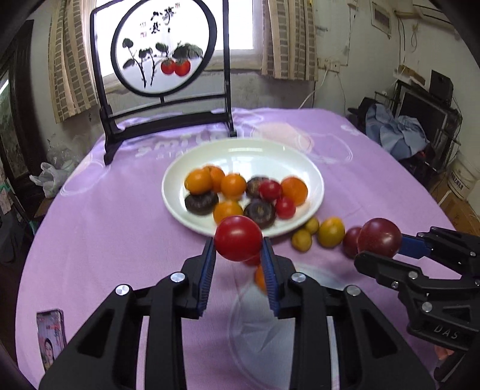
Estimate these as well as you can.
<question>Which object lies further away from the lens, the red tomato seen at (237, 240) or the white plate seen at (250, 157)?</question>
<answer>the white plate</answer>
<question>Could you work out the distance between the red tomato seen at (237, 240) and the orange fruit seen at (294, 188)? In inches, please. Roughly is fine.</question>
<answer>7 inches</answer>
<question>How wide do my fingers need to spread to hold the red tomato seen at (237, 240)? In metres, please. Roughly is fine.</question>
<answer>0.03 metres</answer>
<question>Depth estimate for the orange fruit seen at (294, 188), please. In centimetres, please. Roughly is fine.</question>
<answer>25 centimetres</answer>
